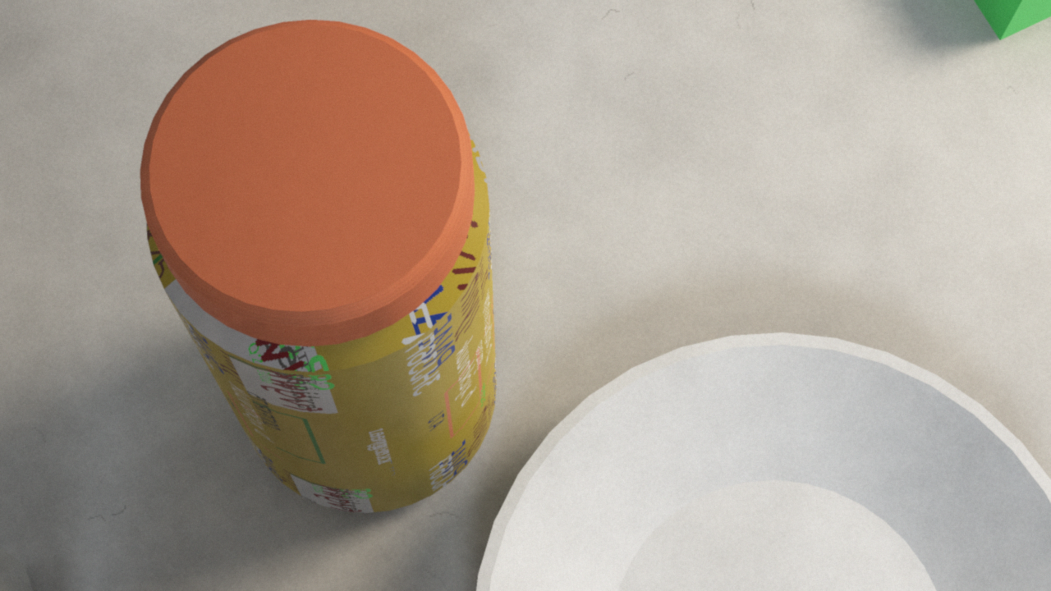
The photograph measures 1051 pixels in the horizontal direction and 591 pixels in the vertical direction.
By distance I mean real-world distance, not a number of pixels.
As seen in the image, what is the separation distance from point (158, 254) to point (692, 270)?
0.559 ft

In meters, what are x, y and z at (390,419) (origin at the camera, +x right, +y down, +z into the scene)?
(-0.027, 0.024, 0.353)

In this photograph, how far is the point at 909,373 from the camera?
42.1 centimetres

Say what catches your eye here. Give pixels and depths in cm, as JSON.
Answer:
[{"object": "jar", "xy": [330, 257], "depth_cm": 30.0}]

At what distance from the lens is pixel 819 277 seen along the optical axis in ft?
1.482

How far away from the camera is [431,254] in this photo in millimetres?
301

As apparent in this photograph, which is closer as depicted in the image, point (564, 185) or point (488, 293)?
point (488, 293)

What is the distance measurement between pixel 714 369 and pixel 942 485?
0.060 m

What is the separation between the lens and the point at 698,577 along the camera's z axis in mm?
423

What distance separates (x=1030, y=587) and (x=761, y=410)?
73 mm

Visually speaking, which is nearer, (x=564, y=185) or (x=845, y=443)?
(x=845, y=443)

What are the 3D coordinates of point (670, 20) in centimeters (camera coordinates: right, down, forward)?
(3.8, -7.3, 47.5)

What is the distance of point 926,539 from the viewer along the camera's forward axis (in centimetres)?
42.4

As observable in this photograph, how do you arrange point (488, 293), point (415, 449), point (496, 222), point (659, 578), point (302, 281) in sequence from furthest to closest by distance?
point (496, 222), point (659, 578), point (415, 449), point (488, 293), point (302, 281)

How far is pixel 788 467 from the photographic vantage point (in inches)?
16.92

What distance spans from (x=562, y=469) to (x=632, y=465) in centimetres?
1.8

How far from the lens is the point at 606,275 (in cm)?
45.2

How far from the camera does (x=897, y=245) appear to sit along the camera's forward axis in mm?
455
